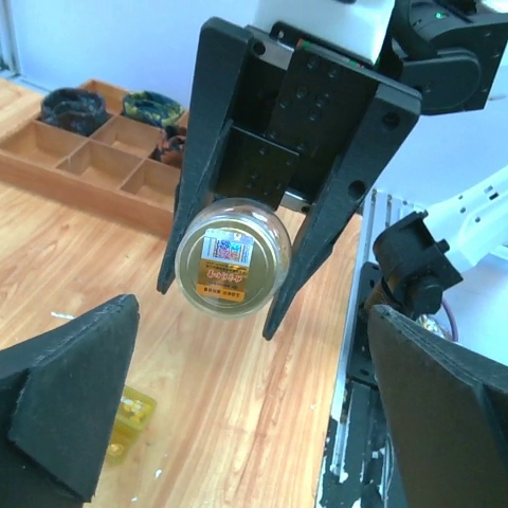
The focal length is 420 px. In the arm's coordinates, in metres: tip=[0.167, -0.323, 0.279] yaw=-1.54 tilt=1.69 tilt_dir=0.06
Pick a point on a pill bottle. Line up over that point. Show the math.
Pill bottle: pixel (233, 254)
Spot straight below the gripper: (246, 323)
Error right in the picture ≈ -0.009 m
Error up in the picture ≈ 0.014 m
Picture right, in the arm's axes = (cos(yaw), sin(yaw)) = (cos(-1.54), sin(-1.54)) = (0.031, -1.000)
Picture up, in the arm's axes = (-sin(yaw), cos(yaw)) = (1.000, 0.031)
Move = error right × picture right + error up × picture up = -0.009 × (0.031, -1.000) + 0.014 × (1.000, 0.031) = (0.014, 0.009) m
Goal = tip + move = (0.167, -0.323) + (0.014, 0.009) = (0.181, -0.314) m
Distance to move = √(0.014² + 0.009²) = 0.017 m
Already lined up (within 0.02 m)? 0.017 < 0.02, so yes
